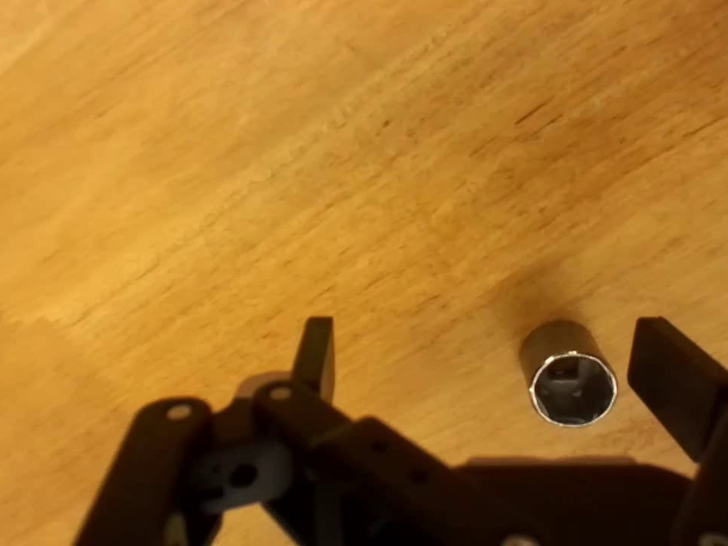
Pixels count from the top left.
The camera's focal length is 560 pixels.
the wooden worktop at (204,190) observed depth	8.2 inches
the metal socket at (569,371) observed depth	7.1 inches
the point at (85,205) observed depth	8.6 inches
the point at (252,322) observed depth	8.7 inches
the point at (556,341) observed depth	7.2 inches
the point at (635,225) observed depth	7.3 inches
